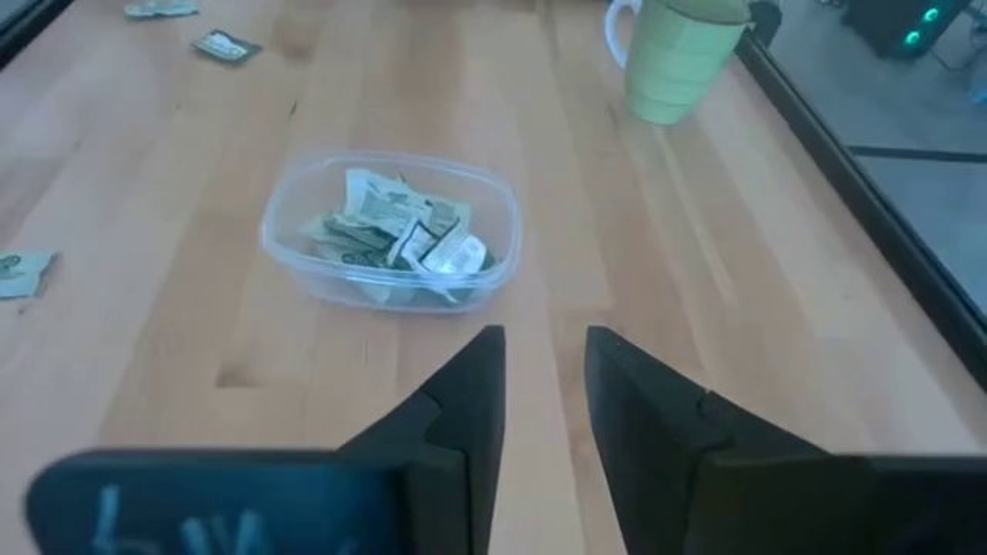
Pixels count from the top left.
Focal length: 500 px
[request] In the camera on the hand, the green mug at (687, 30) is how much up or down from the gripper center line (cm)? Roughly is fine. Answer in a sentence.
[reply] In the gripper's own frame, the green mug at (687, 30)'s up/down displacement from the approach line is 10 centimetres up.
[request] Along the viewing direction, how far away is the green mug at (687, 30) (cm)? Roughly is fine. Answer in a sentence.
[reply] The green mug at (687, 30) is at a depth of 40 centimetres.
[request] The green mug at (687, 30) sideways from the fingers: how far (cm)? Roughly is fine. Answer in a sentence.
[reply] For the fingers to line up with the green mug at (687, 30), the hand should shift 14 centimetres right.
